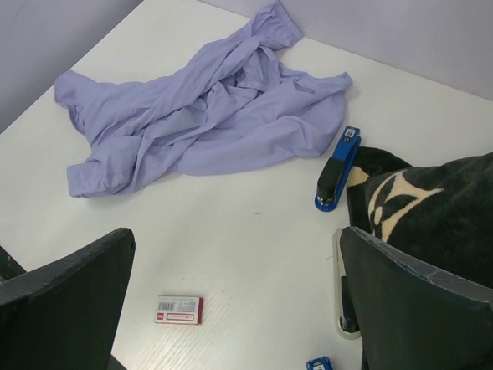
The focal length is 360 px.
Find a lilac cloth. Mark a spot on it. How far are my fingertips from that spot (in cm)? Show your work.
Where the fingertips would meet: at (236, 233), depth ≈ 15.0 cm
Lilac cloth: at (240, 114), depth ≈ 65.9 cm
Forward = object depth - fingertip depth = 65.9 - 15.0 = 50.9 cm
Right of the fingertips ≈ 0.3 cm
Down from the fingertips ≈ -16.0 cm
Distance = √(forward² + right² + down²) = √(50.9² + 0.3² + (-16.0)²) = 53.4 cm
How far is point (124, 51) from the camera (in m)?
0.85
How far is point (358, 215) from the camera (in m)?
0.56
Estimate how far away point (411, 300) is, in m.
0.09
